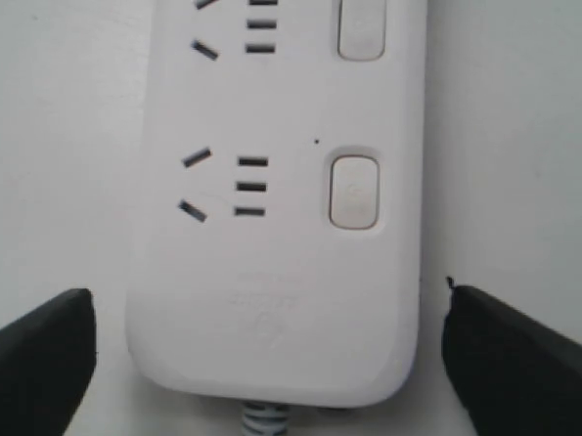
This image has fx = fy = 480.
Suppose the power strip slid a tiny bit right within the picture. Would its on-screen distance from the switch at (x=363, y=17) grow?
Answer:
No
So that the arms' paths don't cross, which object should the right-hand arm in the image handle, the power strip or the switch?
Answer:
The switch
